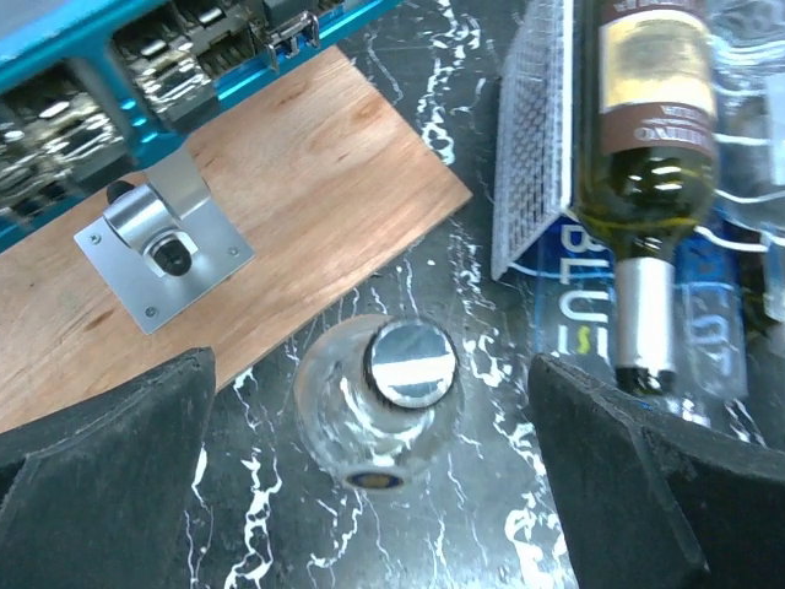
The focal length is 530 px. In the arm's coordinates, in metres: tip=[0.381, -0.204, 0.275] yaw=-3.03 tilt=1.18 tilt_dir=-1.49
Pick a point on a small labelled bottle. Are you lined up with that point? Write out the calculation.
Small labelled bottle: pixel (645, 101)
Spot straight below the gripper: (346, 424)
Gap right in the image ≈ 0.148 m
Gap up in the image ≈ 0.153 m
Image right, in the arm's axes = (cos(yaw), sin(yaw)) = (cos(-3.03), sin(-3.03)) = (-0.994, -0.111)
Image up, in the arm's axes = (-sin(yaw), cos(yaw)) = (0.111, -0.994)
Move = gap right · image right + gap up · image up = 0.148 · (-0.994, -0.111) + 0.153 · (0.111, -0.994) = (-0.130, -0.169) m
Target = tip + move = (0.381, -0.204) + (-0.130, -0.169) = (0.251, -0.373) m
Distance to move = √((-0.130)² + (-0.169)²) = 0.213 m
Lined up (within 0.02 m)? 0.213 ≥ 0.02, so no
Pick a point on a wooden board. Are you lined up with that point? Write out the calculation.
Wooden board: pixel (331, 184)
Spot straight below the gripper: (346, 424)
Gap right in the image ≈ -0.017 m
Gap up in the image ≈ 0.188 m
Image right, in the arm's axes = (cos(yaw), sin(yaw)) = (cos(-3.03), sin(-3.03)) = (-0.994, -0.111)
Image up, in the arm's axes = (-sin(yaw), cos(yaw)) = (0.111, -0.994)
Move = gap right · image right + gap up · image up = -0.017 · (-0.994, -0.111) + 0.188 · (0.111, -0.994) = (0.038, -0.185) m
Target = tip + move = (0.381, -0.204) + (0.038, -0.185) = (0.419, -0.389) m
Distance to move = √(0.038² + (-0.185)²) = 0.189 m
Lined up (within 0.02 m)? 0.189 ≥ 0.02, so no
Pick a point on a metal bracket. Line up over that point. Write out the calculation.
Metal bracket: pixel (161, 244)
Spot straight below the gripper: (346, 424)
Gap right in the image ≈ -0.129 m
Gap up in the image ≈ 0.112 m
Image right, in the arm's axes = (cos(yaw), sin(yaw)) = (cos(-3.03), sin(-3.03)) = (-0.994, -0.111)
Image up, in the arm's axes = (-sin(yaw), cos(yaw)) = (0.111, -0.994)
Move = gap right · image right + gap up · image up = -0.129 · (-0.994, -0.111) + 0.112 · (0.111, -0.994) = (0.141, -0.097) m
Target = tip + move = (0.381, -0.204) + (0.141, -0.097) = (0.522, -0.301) m
Distance to move = √(0.141² + (-0.097)²) = 0.171 m
Lined up before moving (within 0.02 m)? 0.171 ≥ 0.02, so no
